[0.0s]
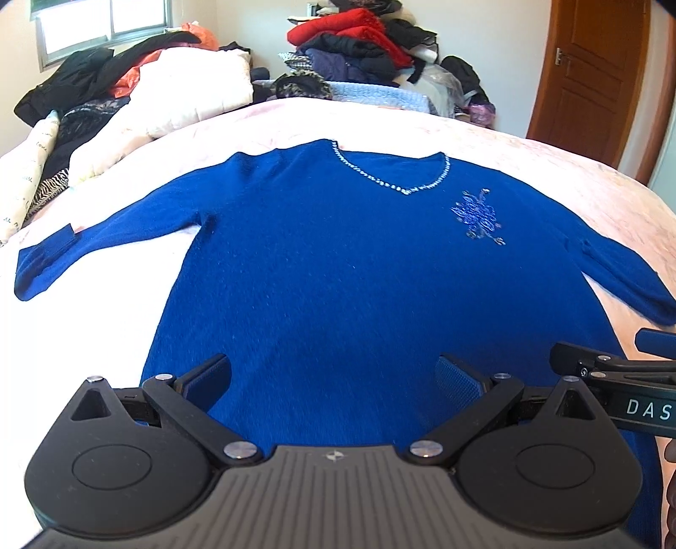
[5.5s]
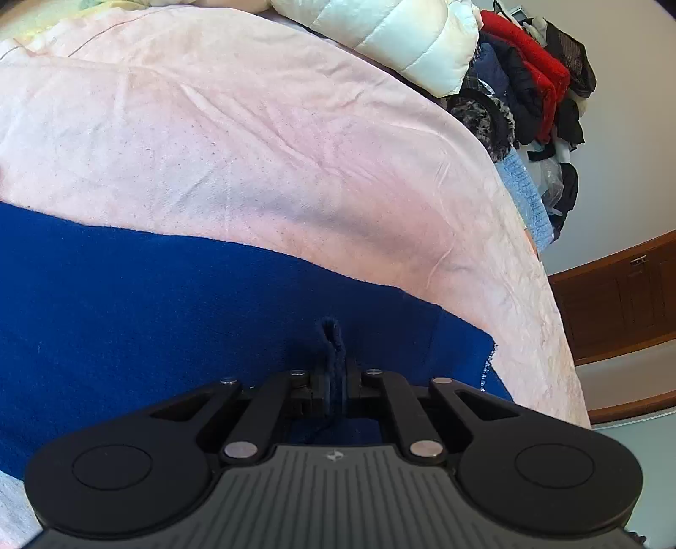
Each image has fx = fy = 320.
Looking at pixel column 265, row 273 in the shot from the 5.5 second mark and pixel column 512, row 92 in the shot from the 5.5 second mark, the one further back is pixel column 512, row 92 in the shot from the 5.5 second mark.
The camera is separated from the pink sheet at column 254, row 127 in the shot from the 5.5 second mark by 18.6 centimetres.
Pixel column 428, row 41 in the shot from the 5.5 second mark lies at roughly 27.5 centimetres from the camera.
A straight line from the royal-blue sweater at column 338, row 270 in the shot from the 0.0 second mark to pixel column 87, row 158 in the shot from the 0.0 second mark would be 60.2 centimetres long.
